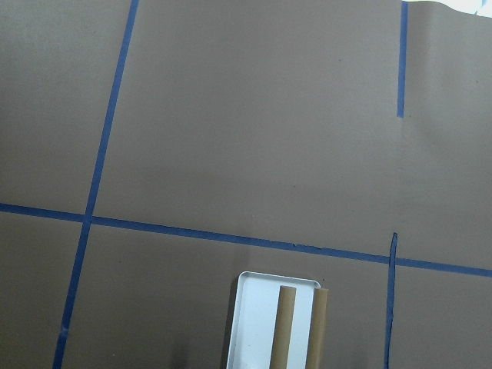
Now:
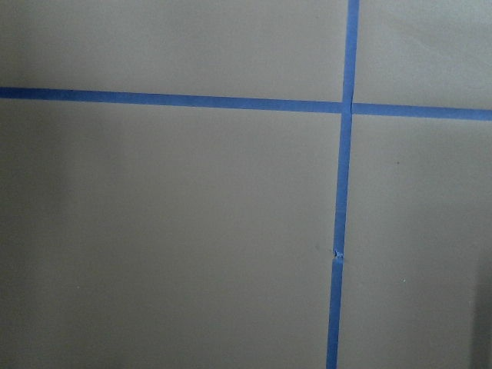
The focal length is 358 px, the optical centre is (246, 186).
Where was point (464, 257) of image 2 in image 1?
[162, 338]
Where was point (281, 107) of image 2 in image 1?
[39, 214]
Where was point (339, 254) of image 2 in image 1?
[65, 329]
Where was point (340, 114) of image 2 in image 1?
[82, 223]
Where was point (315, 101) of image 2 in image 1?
[65, 212]
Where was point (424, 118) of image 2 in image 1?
[142, 231]
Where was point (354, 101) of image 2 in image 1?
[93, 215]
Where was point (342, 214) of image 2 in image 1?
[72, 297]
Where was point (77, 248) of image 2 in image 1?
out of view
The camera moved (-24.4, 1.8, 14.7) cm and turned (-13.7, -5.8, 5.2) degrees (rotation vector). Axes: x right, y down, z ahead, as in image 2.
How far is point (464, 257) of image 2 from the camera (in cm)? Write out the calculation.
In image 1: (162, 338)
Lens distortion: small
Without the rotation = (162, 338) rotated by (13.7, 5.8, -5.2) degrees = (213, 248)
Parallax in x = 213 - 464 = -251 px
Pixels from centre = 213 - 246 = -33 px
Depth = (focal length * move right - pixels from centre * move ahead) / parallax = (358 * (-24.4) - (-33) * 14.7) / (-251) = (-8735.2 - (-485.1)) / (-251) = -8250.1 / (-251) = 32.9 cm
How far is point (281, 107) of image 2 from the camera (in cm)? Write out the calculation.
In image 1: (39, 214)
Lens distortion: small
Without the rotation = (39, 214) rotated by (13.7, 5.8, -5.2) degrees = (84, 145)
Parallax in x = 84 - 281 = -197 px
Pixels from centre = 84 - 246 = -162 px
Depth = (focal length * move right - pixels from centre * move ahead) / parallax = (358 * (-24.4) - (-162) * 14.7) / (-197) = (-8735.2 - (-2381.4)) / (-197) = -6353.8 / (-197) = 32.3 cm
